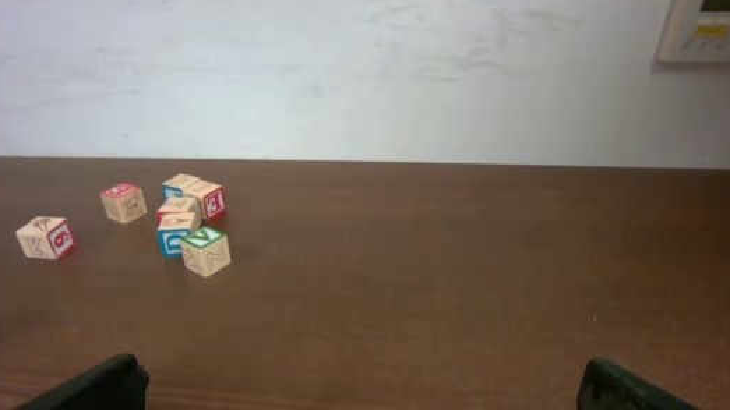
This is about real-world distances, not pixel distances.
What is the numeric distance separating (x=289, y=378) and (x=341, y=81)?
0.393 meters

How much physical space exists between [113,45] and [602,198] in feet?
2.081

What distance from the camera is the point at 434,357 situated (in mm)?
324

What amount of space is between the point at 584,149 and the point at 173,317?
1.799 ft

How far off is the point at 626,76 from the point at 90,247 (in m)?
0.646

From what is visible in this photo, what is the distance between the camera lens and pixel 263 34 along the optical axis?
559mm

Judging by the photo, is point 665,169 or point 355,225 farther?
point 665,169

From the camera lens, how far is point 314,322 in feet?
1.161

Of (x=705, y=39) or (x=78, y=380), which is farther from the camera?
(x=705, y=39)

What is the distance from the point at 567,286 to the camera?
15.64 inches

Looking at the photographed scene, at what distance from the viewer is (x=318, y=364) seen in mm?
317

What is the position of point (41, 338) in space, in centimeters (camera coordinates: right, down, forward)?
(-24.4, 10.1, 33.4)

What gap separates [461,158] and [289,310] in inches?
14.28

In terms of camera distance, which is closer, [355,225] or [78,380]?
[78,380]

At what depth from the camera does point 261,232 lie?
18.57 inches

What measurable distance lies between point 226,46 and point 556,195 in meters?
0.446

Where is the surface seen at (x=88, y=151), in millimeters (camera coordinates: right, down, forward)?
(-397, -77, 642)

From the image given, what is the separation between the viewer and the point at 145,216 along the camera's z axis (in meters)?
0.495

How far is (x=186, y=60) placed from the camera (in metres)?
0.577

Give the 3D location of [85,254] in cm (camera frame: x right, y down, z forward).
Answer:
(-27.1, 4.8, 43.2)

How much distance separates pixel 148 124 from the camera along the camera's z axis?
621 mm

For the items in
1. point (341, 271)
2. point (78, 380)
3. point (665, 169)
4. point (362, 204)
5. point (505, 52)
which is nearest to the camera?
point (78, 380)

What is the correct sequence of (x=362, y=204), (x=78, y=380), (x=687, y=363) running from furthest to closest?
(x=362, y=204) → (x=687, y=363) → (x=78, y=380)
